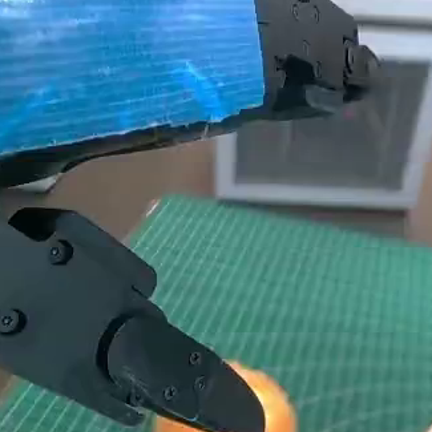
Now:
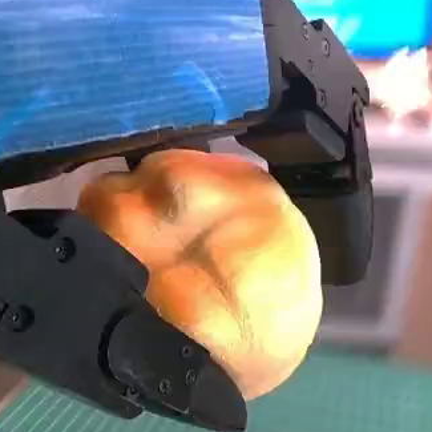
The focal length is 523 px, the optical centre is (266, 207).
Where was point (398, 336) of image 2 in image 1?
[415, 203]
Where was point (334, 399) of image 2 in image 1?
[373, 285]
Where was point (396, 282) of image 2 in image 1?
[417, 154]
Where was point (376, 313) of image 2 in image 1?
[395, 182]
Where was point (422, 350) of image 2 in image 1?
out of view
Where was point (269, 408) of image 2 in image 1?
[315, 294]
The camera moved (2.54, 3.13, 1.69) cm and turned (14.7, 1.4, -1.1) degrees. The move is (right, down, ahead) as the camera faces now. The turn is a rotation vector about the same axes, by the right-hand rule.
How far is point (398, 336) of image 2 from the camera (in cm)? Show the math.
Match in image 1: (415, 203)
Lens distortion: small
With the camera's turn undone = (415, 203) rotated by (-14.7, -1.4, 1.1) degrees = (405, 342)
Parallax in x = 405 - 398 = 7 px, too small to triangulate
Depth by eye: about 159.0 cm
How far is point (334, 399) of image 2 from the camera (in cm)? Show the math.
Match in image 1: (373, 285)
Lens distortion: small
With the camera's turn undone = (373, 285) rotated by (-14.7, -1.4, 1.1) degrees = (364, 432)
Parallax in y = 432 - 399 = 33 px
Pixels from centre = 432 - 207 = 225 px
Depth = (focal length * move down - pixels from centre * move ahead) / parallax = (523 * 3.13 - 225 * 1.69) / 33 = (1636.99 - 380.25) / 33 = 1256.74 / 33 = 38.1 cm
